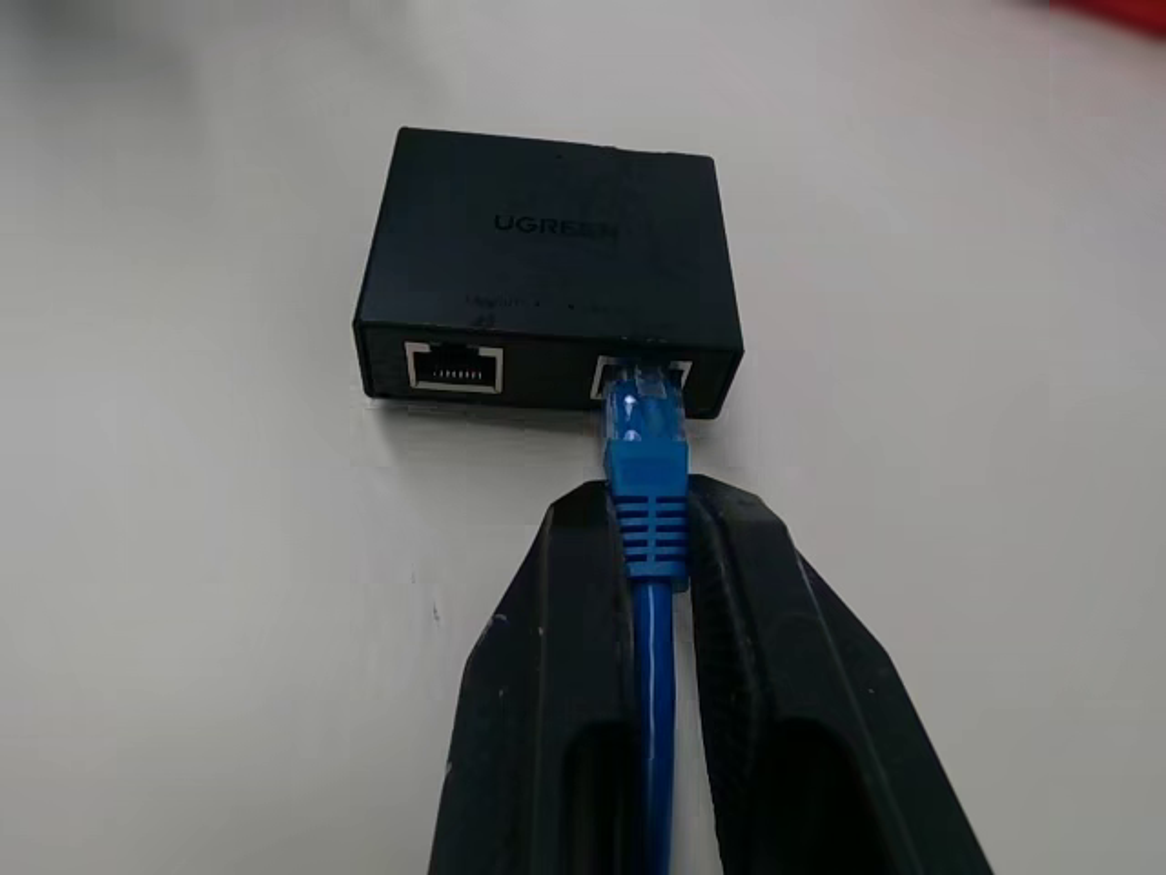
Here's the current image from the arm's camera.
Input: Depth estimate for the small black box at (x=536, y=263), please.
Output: About 10.8 cm from the camera.
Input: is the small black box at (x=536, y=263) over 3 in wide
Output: Nope.
